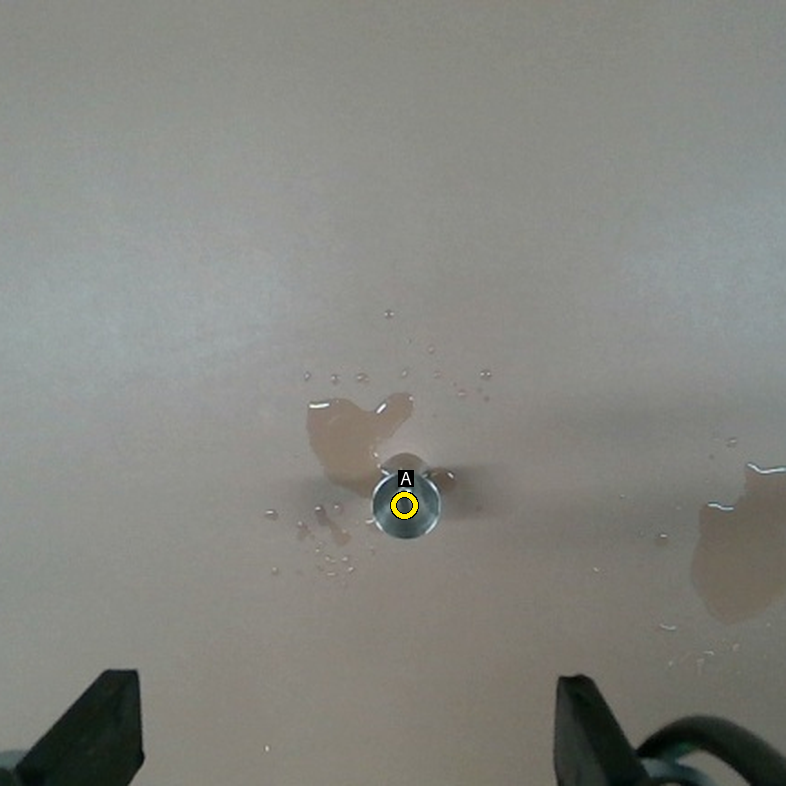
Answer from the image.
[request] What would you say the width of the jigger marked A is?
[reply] 4.9 centimetres
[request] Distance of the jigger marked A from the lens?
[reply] 49.4 centimetres
